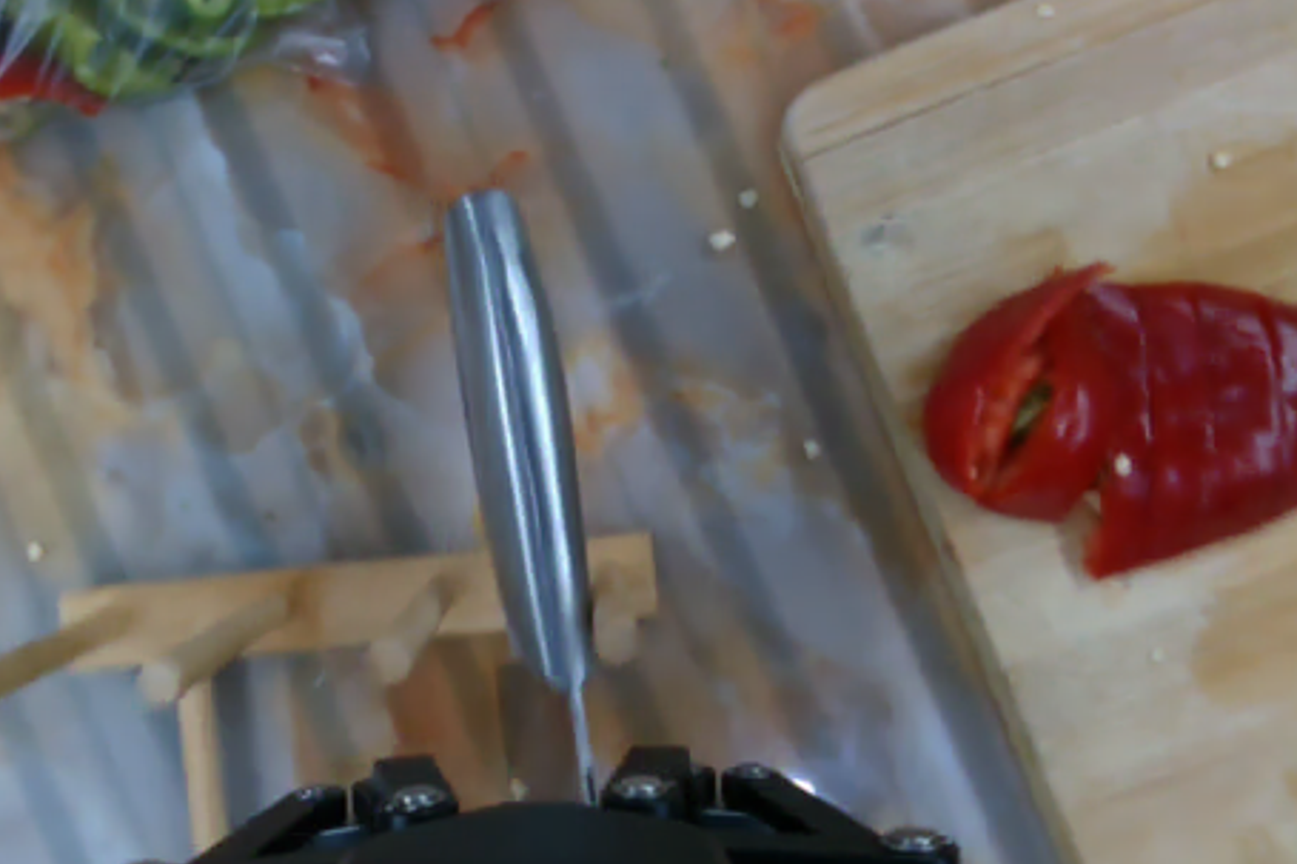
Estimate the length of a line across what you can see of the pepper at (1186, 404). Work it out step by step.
Real span ≈ 6.6 cm
Opposite edges: (1145, 285), (1232, 535)
Apparent span = √((1232 - 1145)² + (535 - 285)²) = 265 px
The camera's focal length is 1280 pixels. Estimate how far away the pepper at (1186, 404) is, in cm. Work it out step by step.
Distance = focal length · real span / apparent span = 1280 · 6.6 / 265 = 31.9 cm
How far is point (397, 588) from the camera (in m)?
0.343
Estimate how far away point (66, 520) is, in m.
0.359
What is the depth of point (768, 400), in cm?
35.0
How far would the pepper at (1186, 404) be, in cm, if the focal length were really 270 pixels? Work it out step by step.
Distance = focal length · real span / apparent span = 270 · 6.6 / 265 = 6.7 cm
